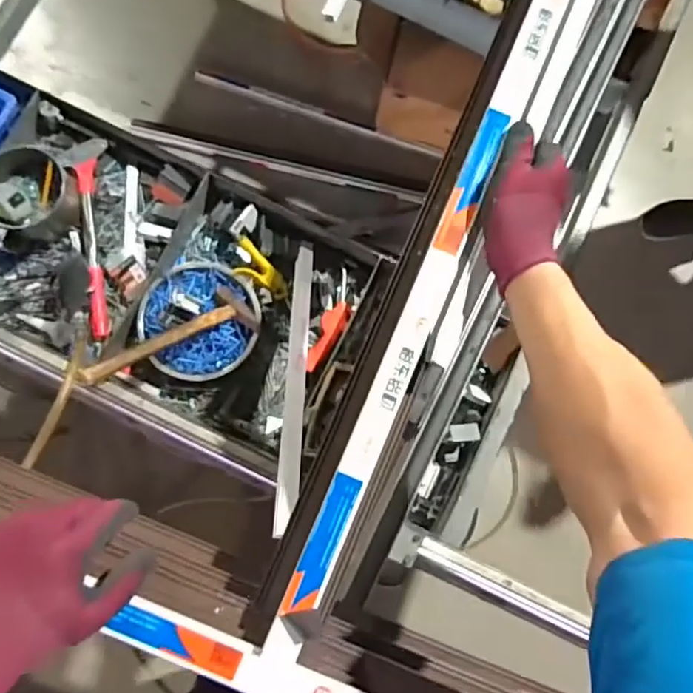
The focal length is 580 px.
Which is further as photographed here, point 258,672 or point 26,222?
point 26,222

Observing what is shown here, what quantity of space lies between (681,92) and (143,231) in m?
1.69

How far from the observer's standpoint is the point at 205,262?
1.04 meters

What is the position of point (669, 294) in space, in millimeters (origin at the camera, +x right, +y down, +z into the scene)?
(948, -151, 1698)

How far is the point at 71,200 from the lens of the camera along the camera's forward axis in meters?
1.01

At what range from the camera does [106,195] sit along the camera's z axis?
1065 mm

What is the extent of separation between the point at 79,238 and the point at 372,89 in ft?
2.99

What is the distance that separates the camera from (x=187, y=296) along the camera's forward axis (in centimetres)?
97.9

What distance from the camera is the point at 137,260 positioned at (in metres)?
1.04

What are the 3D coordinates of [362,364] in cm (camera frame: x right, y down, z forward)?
(1.6, 1.8, 58.6)

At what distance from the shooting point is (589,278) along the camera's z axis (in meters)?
1.69

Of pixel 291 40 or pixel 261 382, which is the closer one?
pixel 261 382

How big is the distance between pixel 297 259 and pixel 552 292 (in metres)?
0.64

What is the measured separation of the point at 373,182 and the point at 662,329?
0.95m

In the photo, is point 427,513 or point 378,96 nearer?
point 427,513

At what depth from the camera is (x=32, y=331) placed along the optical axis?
1.02 meters

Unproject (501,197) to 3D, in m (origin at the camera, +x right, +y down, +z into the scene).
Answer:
(0.138, -0.132, 0.519)

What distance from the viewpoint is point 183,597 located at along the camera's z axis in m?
0.53

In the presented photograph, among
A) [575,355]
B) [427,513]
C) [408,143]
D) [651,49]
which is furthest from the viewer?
[408,143]

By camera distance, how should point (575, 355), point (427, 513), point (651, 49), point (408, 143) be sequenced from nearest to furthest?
1. point (575, 355)
2. point (427, 513)
3. point (651, 49)
4. point (408, 143)

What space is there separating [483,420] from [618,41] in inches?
23.93

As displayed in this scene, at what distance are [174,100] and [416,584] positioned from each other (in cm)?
147.5

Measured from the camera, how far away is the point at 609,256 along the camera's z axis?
168.7 centimetres
